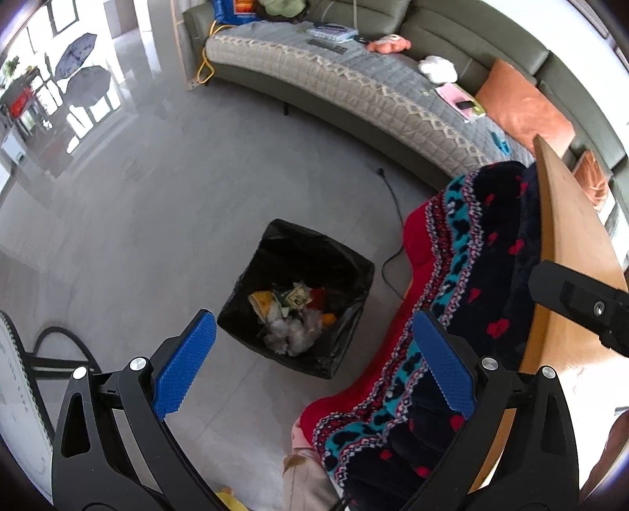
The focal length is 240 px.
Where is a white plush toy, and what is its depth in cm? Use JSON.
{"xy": [437, 70], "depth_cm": 73.0}
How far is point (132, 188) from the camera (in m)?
0.89
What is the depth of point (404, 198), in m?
1.04
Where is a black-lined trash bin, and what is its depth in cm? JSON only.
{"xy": [291, 252], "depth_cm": 70.5}
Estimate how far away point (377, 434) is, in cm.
37.6
